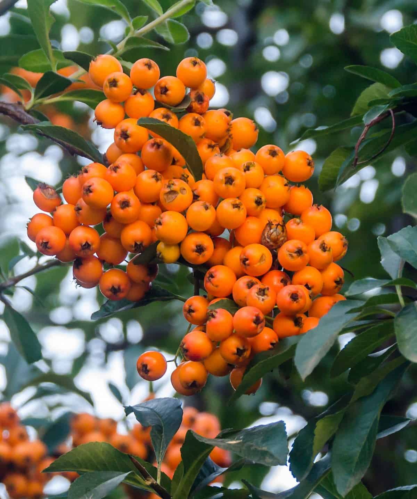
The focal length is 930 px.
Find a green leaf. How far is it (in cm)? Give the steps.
Location: (99, 462)
Edge pixels: (55, 459), (152, 489)
Size in pixels = √((152 − 55)² + (489 − 459)²) = 102 px
Real size ≈ 2.4 cm
Depth = focal length × real size / size in pixels = 930 × 2.4 / 102 = 21.9 cm
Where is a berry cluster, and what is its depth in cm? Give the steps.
Location: (197, 222)
Edge pixels: (89, 67), (296, 332)
Size in pixels = √((296 − 89)² + (332 − 67)²) = 336 px
Real size ≈ 7.7 cm
Depth = focal length × real size / size in pixels = 930 × 7.7 / 336 = 21.3 cm
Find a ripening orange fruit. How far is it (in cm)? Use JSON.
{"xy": [298, 166], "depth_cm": 22.3}
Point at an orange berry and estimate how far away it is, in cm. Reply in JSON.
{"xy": [255, 259], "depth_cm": 20.6}
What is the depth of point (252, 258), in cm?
20.5
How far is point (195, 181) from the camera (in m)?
0.225
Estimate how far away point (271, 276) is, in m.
0.210
